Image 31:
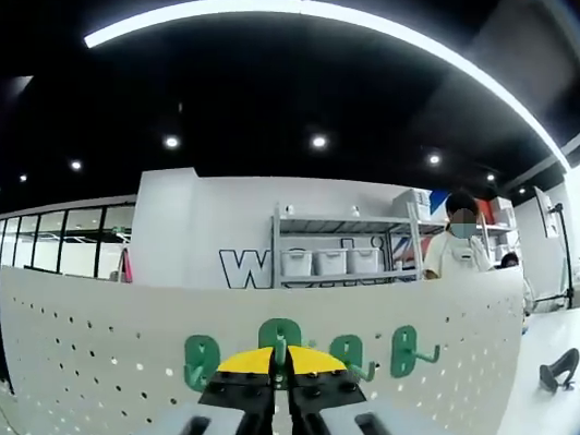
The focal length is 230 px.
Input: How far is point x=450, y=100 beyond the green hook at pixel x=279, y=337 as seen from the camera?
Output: around 6.0 ft
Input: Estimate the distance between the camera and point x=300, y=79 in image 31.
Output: around 6.4 ft
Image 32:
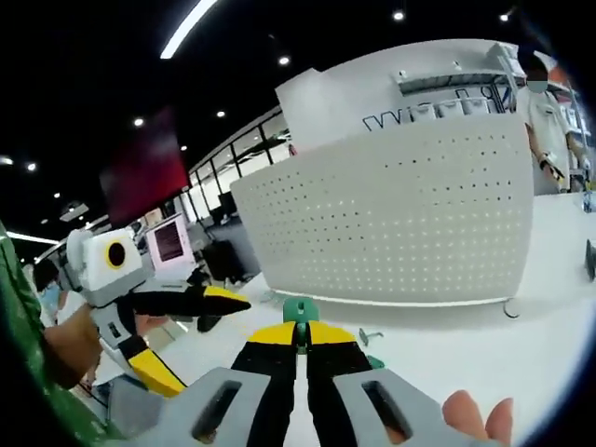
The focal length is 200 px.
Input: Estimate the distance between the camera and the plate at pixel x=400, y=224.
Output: around 1.1 ft
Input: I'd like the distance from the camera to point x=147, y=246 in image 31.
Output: around 7.2 ft
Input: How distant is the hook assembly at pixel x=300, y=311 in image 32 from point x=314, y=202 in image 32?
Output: around 1.0 ft
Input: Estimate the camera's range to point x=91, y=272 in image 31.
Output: around 8.3 ft
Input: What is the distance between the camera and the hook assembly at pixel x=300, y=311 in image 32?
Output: around 0.4 ft
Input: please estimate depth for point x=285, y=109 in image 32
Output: around 8.3 ft
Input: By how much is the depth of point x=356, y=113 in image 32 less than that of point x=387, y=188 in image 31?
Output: 3.0 ft
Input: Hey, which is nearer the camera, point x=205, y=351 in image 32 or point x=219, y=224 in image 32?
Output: point x=205, y=351 in image 32
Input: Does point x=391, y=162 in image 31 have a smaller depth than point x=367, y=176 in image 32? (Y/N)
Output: N
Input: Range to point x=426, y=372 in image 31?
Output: around 0.5 ft
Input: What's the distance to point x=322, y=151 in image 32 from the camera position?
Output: around 1.2 ft
